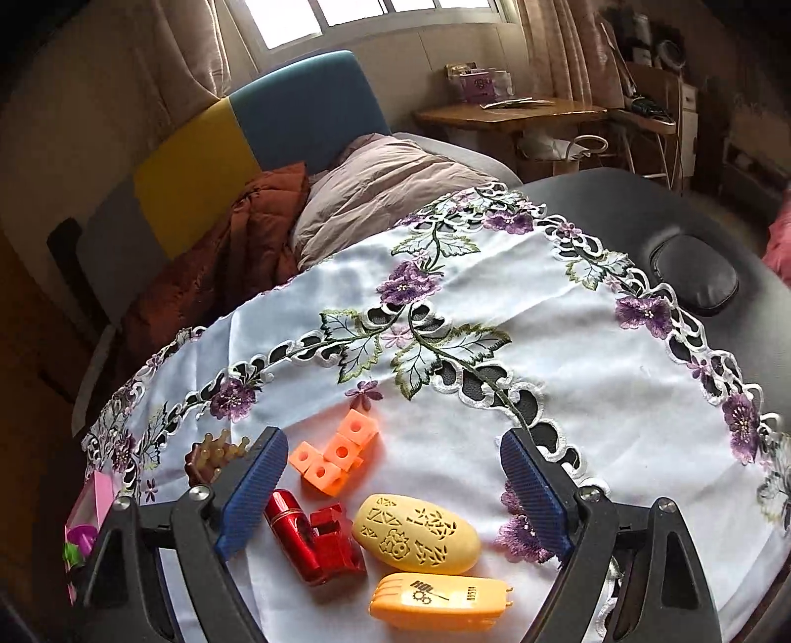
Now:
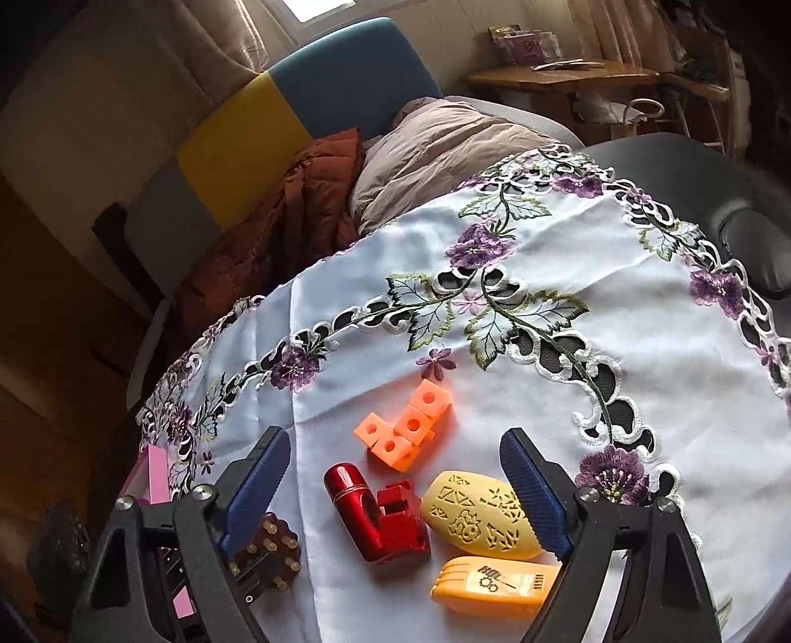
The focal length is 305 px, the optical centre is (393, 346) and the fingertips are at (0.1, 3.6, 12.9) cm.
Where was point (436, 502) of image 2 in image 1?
[366, 523]
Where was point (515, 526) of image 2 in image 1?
[443, 542]
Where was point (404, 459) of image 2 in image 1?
[334, 484]
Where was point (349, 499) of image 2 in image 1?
[285, 523]
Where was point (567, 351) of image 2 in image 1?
[489, 380]
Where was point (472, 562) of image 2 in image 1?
[404, 578]
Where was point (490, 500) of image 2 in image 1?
[416, 519]
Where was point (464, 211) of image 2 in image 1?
[397, 249]
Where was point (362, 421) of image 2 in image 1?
[295, 449]
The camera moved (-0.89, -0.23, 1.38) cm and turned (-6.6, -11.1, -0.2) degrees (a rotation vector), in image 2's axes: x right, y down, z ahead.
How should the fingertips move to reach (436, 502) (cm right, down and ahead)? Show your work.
Match in image 1: (366, 523)
Lens distortion: too large to triangulate
Estimated depth ≈ 14.7 cm
Right of the camera ≈ 2.3 cm
Down from the camera ≈ 8.4 cm
Offset = (right, down, depth) - fingertips = (2.3, 8.4, 14.7) - (0.1, 3.6, 12.9) = (2.2, 4.8, 1.8) cm
Would the fingertips close on that exact spot? no
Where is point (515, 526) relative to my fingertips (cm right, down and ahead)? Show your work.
Match in image 1: (443, 542)
Lens distortion: too large to triangulate
Estimated depth ≈ 11.9 cm
Right of the camera ≈ 5.9 cm
Down from the camera ≈ 8.7 cm
Offset = (right, down, depth) - fingertips = (5.9, 8.7, 11.9) - (0.1, 3.6, 12.9) = (5.8, 5.1, -1.0) cm
Would the fingertips close on that exact spot? no
